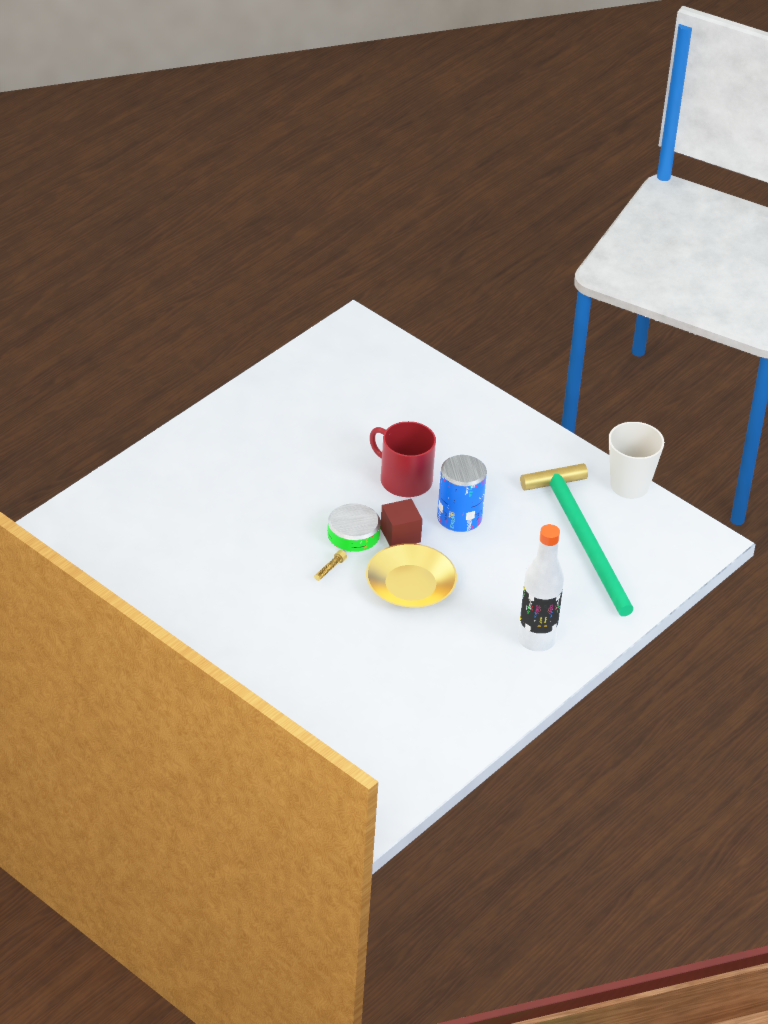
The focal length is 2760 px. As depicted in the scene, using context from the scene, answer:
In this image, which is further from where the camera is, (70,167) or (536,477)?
(70,167)

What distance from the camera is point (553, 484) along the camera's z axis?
4.538 metres

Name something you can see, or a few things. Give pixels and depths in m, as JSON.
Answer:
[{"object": "plate", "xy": [411, 575], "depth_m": 4.388}, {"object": "mug", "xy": [406, 457], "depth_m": 4.467}]

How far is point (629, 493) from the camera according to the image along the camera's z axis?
454.0 centimetres

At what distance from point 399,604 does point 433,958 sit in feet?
2.325

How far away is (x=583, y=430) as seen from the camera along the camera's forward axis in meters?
5.672

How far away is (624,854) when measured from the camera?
191.12 inches

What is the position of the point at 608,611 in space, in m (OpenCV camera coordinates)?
(0.355, 0.157, 4.356)

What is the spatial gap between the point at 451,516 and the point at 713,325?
989mm

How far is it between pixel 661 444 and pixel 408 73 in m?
2.310

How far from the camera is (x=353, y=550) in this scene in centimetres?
441.9

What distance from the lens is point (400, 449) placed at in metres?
4.565

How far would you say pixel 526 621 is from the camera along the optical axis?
425.3 cm

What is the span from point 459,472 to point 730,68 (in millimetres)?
1318

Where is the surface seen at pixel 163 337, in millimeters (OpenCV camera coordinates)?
(-466, -369, 5824)

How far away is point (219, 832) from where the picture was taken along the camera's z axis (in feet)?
13.658

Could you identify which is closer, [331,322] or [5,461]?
[331,322]

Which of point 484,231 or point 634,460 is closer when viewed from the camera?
point 634,460
